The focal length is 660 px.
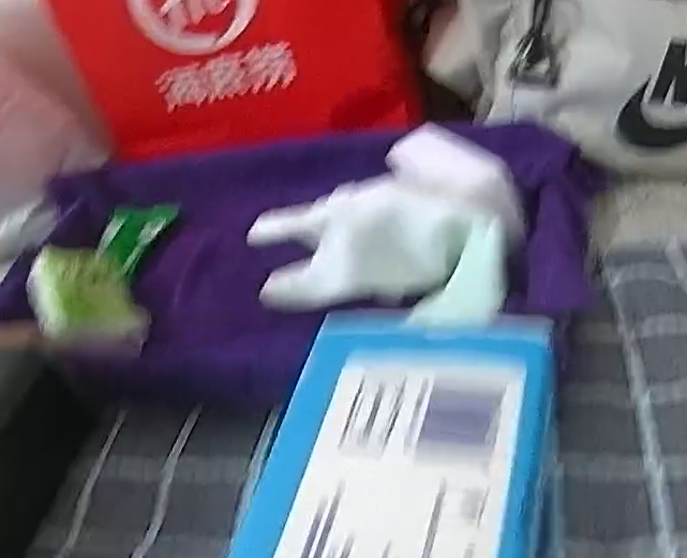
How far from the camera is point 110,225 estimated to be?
46.4 cm

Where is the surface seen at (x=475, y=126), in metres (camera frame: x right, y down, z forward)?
(0.084, -0.100, 0.414)

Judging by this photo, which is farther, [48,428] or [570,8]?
[570,8]

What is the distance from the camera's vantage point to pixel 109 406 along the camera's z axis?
32.6 cm

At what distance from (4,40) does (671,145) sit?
558mm

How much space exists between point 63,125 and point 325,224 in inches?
10.98

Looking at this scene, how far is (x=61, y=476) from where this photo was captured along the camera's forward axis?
0.969ft

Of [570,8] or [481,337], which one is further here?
[570,8]

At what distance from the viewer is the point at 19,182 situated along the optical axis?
1.512 feet

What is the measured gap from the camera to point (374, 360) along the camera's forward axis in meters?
0.233

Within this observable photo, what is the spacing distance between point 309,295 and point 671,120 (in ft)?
0.804

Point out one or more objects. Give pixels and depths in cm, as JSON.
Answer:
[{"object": "white glove", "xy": [361, 237], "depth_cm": 31.9}, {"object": "white sponge", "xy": [451, 162], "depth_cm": 33.7}, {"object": "grey Nike bag", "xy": [683, 54], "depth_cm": 34.3}, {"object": "green tissue pack", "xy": [83, 295], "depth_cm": 34.2}, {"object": "blue box", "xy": [393, 527], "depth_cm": 17.9}, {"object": "purple towel", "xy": [222, 323], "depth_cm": 35.7}]

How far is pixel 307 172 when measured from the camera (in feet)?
1.476

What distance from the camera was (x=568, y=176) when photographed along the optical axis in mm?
352

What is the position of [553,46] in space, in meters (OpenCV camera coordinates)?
(0.128, -0.148, 0.377)

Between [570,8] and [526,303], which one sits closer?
[526,303]

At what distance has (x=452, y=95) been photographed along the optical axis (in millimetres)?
475

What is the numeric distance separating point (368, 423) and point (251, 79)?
297mm
